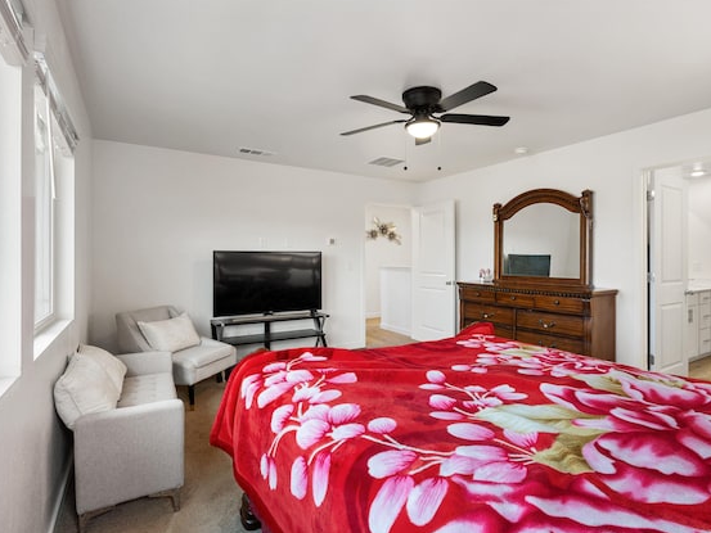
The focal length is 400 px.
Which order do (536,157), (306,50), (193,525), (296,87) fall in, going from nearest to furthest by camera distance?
(193,525) → (306,50) → (296,87) → (536,157)

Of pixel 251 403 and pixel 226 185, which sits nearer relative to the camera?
pixel 251 403

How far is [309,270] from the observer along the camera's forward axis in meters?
4.92

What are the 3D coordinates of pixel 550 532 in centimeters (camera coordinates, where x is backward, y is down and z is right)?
(-69, 47, 35)

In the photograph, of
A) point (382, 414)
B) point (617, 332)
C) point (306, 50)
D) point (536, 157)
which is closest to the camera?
point (382, 414)

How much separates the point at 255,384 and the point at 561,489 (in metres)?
1.17

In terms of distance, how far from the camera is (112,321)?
13.5 feet

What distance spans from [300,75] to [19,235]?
1829 mm

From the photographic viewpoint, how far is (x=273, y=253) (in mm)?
4720

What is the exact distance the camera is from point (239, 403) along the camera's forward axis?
5.48 ft

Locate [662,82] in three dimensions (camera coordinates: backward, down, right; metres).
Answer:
(-2.62, -1.27, 2.12)

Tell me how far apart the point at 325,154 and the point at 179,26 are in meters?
2.48

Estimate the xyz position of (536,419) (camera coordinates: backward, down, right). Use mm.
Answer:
(-1156, 457, 542)

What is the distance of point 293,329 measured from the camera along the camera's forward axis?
513cm

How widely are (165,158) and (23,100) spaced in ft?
10.00

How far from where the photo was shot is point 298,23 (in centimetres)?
206

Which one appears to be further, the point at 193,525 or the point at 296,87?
the point at 296,87

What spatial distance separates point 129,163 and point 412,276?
407cm

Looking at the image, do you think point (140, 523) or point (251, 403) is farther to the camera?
point (140, 523)

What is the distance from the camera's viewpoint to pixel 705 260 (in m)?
5.23

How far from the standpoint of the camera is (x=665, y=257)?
3.78m

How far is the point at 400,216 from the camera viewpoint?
8.87 metres

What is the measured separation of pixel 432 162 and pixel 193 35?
3.24 m
